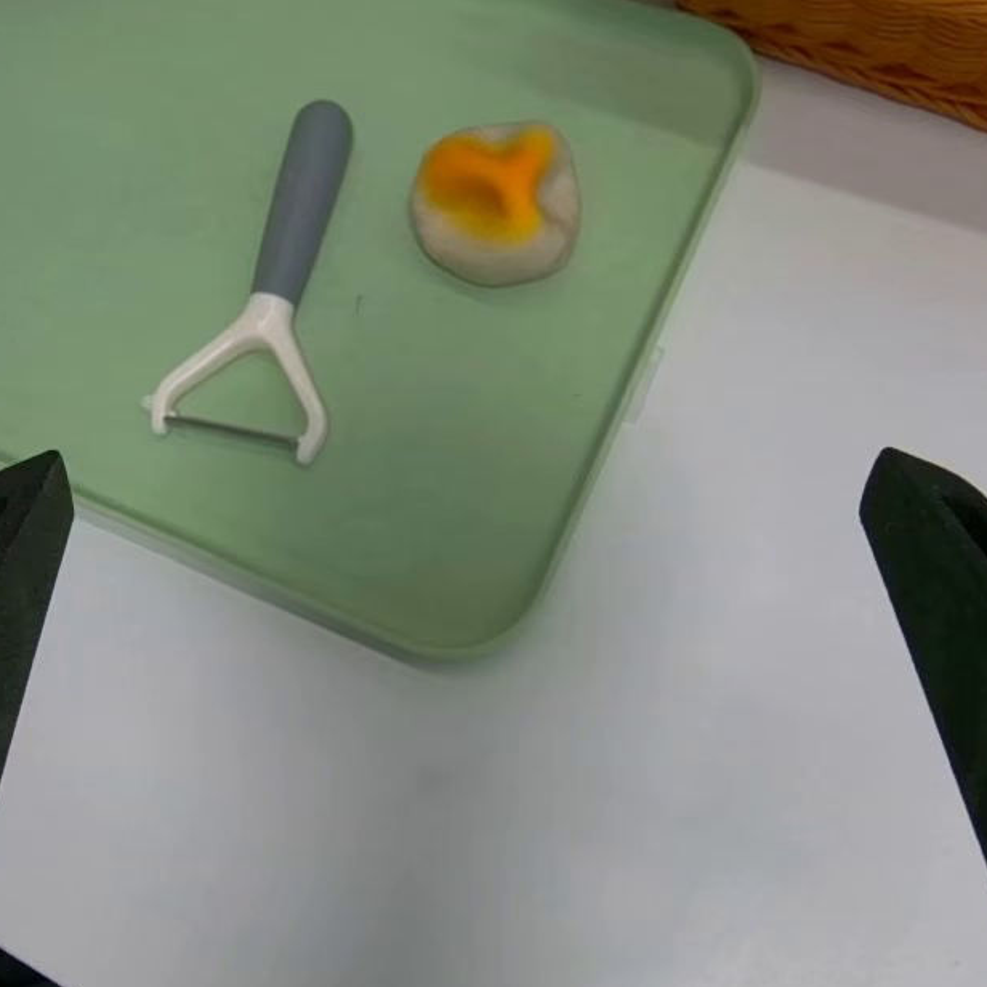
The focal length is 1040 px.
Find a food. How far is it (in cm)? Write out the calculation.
Pixel: (497, 180)
Edge pixels: (410, 213), (579, 198)
Apparent span = √((579 − 410)² + (213 − 198)²) = 170 px
True span ≈ 6.0 cm
Depth = focal length × true span / apparent span = 1040 × 6.0 / 170 = 36.7 cm
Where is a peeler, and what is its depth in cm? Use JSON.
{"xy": [319, 143], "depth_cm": 39.3}
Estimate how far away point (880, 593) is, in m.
0.334
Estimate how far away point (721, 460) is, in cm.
35.6
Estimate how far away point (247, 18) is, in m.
0.443
